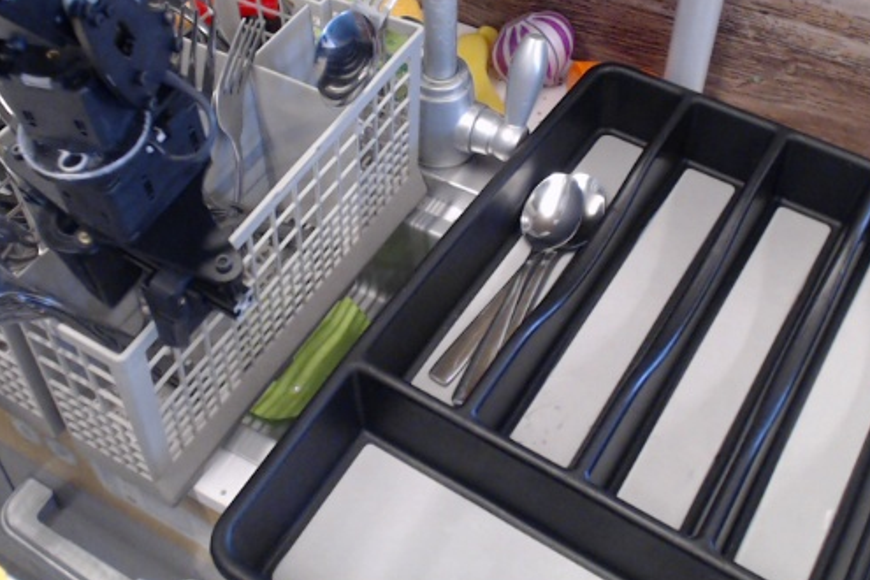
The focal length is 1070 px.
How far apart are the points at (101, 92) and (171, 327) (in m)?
0.113
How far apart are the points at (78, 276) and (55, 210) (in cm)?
3.4
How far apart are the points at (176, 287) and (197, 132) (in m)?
0.054
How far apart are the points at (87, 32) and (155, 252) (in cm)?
10.3
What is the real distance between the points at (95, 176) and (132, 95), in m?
0.030
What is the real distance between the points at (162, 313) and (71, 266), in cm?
4.6
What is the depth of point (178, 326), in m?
0.384
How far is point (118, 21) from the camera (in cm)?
29.4
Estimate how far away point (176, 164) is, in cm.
36.4
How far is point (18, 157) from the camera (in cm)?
38.2
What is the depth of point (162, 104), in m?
0.341
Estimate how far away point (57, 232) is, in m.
0.383
